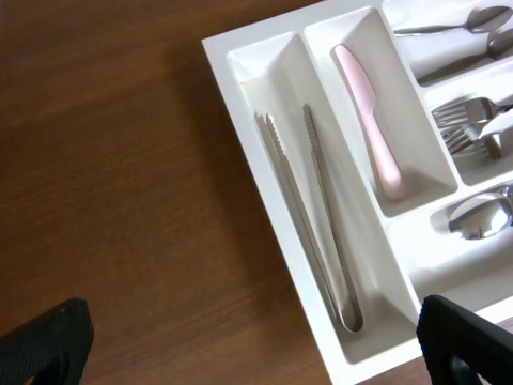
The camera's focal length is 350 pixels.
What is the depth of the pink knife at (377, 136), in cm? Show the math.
Real size ~ 17.2 cm
Edge pixels: (345, 47), (399, 198)
Apparent size = sqrt((399 - 345)**2 + (198 - 47)**2) = 160 px
Depth = focal length * real size / apparent size = 350 * 17.2 / 160 = 37.6 cm
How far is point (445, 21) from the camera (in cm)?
39.1
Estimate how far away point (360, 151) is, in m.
0.37
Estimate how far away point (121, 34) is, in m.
0.38
